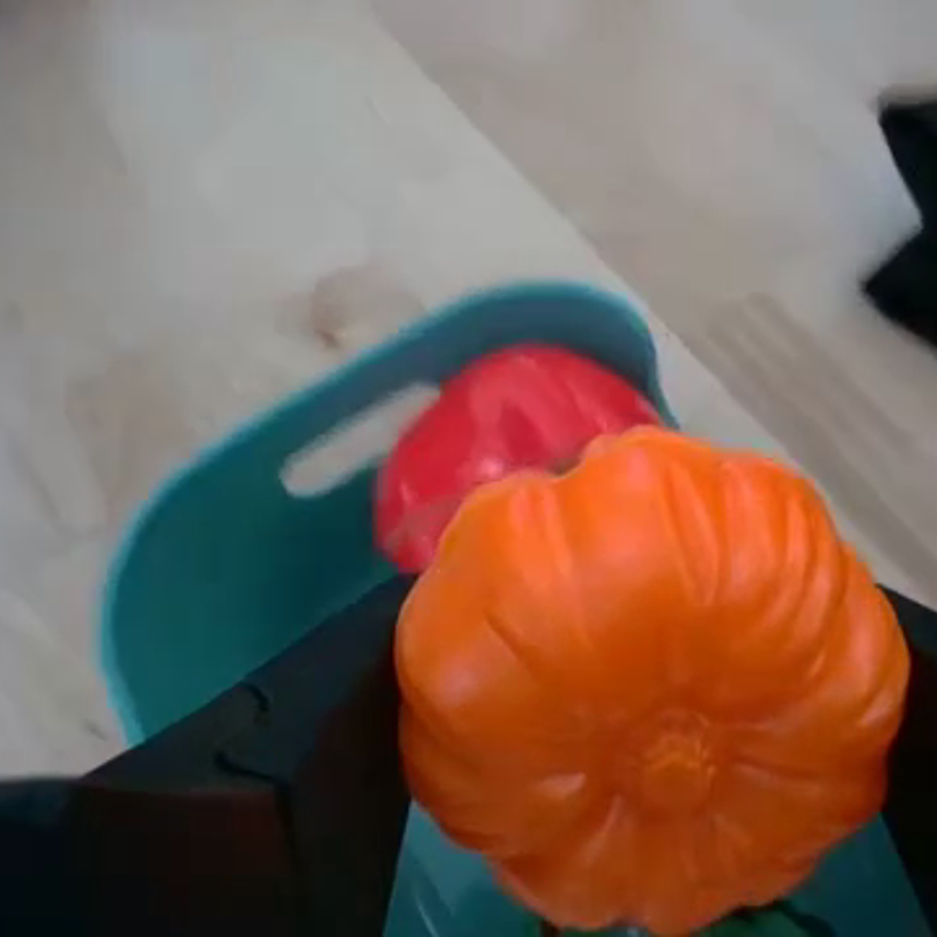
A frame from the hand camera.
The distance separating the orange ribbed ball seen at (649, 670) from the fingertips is 4 cm.
